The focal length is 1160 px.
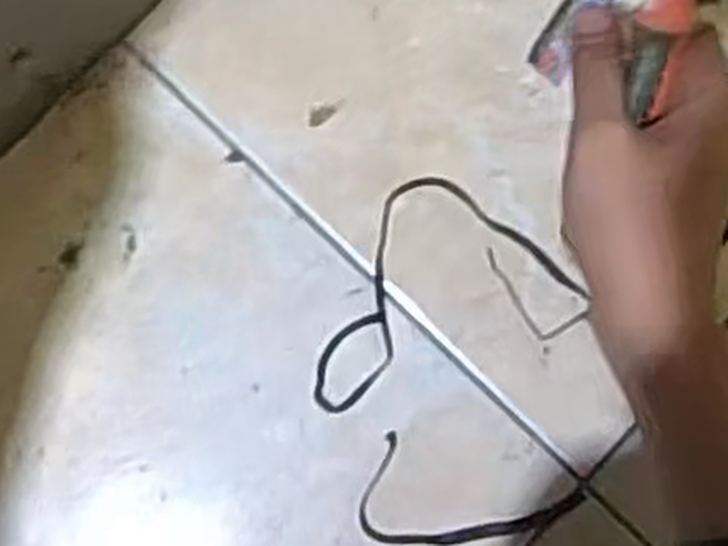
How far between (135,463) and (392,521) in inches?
5.39

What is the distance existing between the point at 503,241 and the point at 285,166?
0.125m

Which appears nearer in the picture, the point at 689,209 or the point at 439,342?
the point at 689,209

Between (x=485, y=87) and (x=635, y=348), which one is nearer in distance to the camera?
(x=635, y=348)

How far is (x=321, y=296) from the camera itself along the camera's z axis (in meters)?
0.622

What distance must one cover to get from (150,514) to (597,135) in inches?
12.89

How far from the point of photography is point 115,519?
2.039 ft

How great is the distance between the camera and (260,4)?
634 millimetres

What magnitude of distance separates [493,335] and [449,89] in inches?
5.33

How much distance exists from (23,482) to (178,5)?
0.263m

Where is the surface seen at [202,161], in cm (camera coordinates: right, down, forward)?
(-8.7, -6.1, 63.0)

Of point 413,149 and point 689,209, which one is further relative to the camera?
point 413,149

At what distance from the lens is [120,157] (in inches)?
24.85

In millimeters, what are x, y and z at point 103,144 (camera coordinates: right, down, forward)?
(-140, -70, 631)

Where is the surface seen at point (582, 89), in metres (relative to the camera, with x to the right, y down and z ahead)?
(0.085, -0.072, 0.444)

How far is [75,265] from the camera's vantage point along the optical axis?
62.8 cm

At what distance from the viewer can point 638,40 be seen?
1.454ft

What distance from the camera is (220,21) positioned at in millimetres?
634

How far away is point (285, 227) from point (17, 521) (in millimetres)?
203

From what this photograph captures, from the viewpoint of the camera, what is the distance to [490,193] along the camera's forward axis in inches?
24.60

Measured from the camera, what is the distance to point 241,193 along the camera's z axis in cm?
62.8
